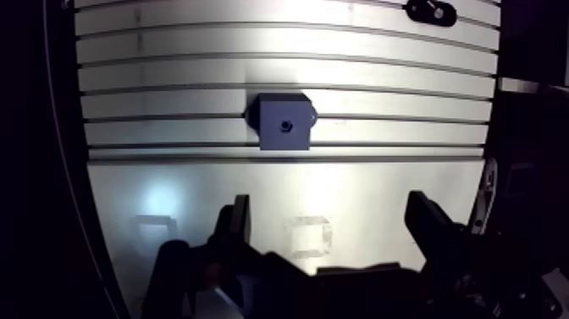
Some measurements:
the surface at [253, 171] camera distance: 56 centimetres.
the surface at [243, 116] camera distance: 54 centimetres.
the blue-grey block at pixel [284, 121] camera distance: 48 centimetres.
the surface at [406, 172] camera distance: 58 centimetres.
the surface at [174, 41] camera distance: 48 centimetres.
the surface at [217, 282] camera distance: 12 centimetres.
